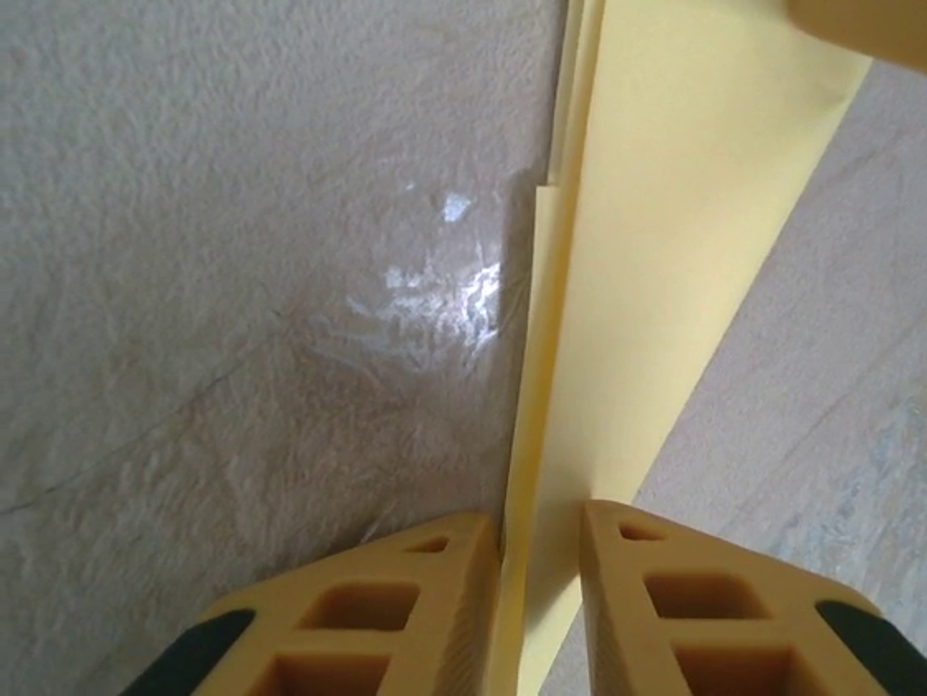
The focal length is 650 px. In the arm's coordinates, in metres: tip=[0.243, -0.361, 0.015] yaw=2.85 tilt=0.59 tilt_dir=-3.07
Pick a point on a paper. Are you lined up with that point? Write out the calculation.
Paper: at (693, 235)
Spot straight below the gripper: (525, 529)
Offset right in the picture ≈ 0.028 m
Offset up in the picture ≈ 0.042 m
Picture right, in the arm's axes = (cos(yaw), sin(yaw)) = (cos(2.85), sin(2.85)) = (-0.958, 0.287)
Picture up, in the arm's axes = (-sin(yaw), cos(yaw)) = (-0.287, -0.958)
Move = offset right × picture right + offset up × picture up = 0.028 × (-0.958, 0.287) + 0.042 × (-0.287, -0.958) = (-0.039, -0.032) m
Target = tip + move = (0.243, -0.361) + (-0.039, -0.032) = (0.204, -0.393) m
Distance to move = √((-0.039)² + (-0.032)²) = 0.050 m
Lined up (within 0.02 m)? 0.050 ≥ 0.02, so no
